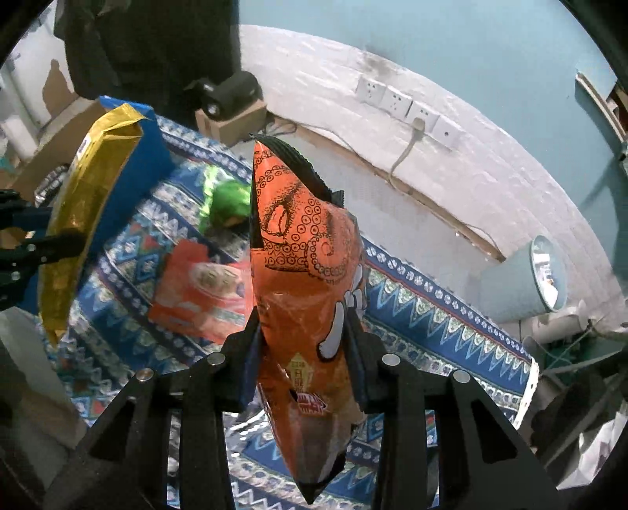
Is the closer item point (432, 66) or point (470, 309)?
point (470, 309)

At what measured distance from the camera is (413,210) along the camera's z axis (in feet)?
2.557

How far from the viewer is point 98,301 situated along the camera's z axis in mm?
209

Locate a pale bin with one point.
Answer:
[526, 274]

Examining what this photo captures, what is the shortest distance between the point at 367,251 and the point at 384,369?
0.203 m

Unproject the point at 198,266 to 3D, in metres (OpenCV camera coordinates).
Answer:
(-0.102, 0.012, 0.219)

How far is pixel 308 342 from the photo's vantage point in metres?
0.090

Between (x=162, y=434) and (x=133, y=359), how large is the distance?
0.740ft

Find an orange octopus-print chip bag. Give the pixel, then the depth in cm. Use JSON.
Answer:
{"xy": [306, 283], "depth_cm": 8.9}

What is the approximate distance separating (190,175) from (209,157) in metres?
0.038

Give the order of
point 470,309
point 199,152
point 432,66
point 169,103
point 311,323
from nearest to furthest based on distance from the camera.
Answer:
1. point 311,323
2. point 470,309
3. point 199,152
4. point 432,66
5. point 169,103

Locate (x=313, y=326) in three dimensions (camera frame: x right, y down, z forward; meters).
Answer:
(0.004, 0.028, 0.090)

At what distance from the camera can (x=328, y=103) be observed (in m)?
0.709

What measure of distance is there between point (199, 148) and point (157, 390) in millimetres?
346

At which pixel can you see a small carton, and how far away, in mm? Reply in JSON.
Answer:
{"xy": [236, 127], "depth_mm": 782}

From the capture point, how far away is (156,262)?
24.5 cm

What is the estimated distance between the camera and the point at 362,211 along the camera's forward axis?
0.764m

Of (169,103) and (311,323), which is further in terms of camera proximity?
(169,103)

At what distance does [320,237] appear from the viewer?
91 mm

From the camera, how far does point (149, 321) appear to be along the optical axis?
22.4 centimetres
